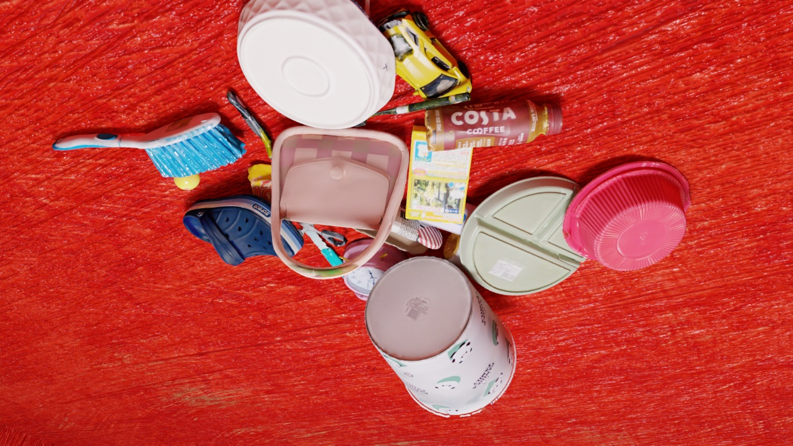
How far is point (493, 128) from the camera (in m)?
0.718
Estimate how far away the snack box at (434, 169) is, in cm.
82.4
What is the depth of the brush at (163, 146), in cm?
86.4
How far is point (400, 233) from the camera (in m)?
0.881
